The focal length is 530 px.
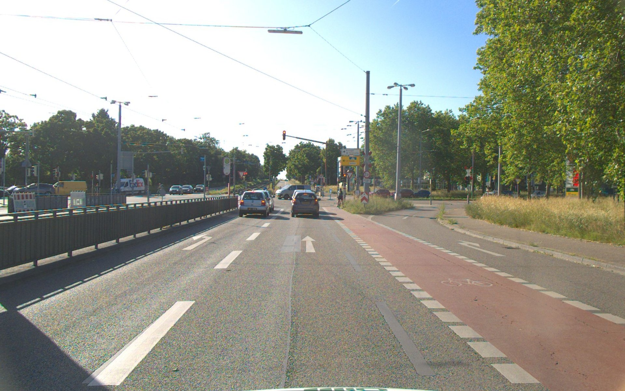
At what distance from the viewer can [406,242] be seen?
670 inches

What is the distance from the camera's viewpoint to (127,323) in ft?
20.3

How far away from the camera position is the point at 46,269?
9.33 metres

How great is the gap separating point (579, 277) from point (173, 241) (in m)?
10.9

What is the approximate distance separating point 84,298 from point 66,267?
117 inches

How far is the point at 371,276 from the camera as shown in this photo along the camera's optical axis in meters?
9.85

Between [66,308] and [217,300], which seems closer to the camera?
[66,308]

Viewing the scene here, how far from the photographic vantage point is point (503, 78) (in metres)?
34.1

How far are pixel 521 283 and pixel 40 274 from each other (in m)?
8.43

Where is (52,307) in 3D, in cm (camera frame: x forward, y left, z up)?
(690, 348, -143)

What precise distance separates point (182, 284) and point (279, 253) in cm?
449

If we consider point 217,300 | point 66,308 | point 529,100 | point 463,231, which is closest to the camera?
point 66,308

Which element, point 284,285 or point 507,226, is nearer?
point 284,285

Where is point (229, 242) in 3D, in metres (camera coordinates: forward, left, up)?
(15.80, 2.65, -1.43)

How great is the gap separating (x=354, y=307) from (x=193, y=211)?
56.0ft

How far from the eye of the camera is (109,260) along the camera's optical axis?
11320 mm

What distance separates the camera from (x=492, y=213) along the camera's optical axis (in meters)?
27.1

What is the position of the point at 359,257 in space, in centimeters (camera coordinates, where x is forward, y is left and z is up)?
(1272, -101, -150)

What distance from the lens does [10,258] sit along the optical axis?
8.67m

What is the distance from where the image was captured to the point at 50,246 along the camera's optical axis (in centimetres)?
1006

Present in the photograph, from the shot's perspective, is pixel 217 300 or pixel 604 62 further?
pixel 604 62

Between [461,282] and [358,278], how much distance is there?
1830 millimetres

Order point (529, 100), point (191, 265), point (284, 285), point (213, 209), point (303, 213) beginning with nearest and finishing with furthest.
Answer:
point (284, 285) → point (191, 265) → point (213, 209) → point (303, 213) → point (529, 100)
